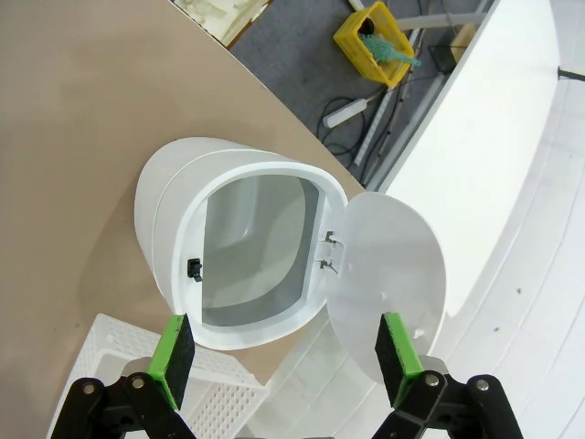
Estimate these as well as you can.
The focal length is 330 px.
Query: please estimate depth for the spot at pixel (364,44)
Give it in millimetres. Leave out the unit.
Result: 1318
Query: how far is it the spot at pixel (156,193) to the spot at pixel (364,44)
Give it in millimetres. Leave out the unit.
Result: 1421
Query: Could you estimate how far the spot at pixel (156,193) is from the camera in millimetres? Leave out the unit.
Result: 218
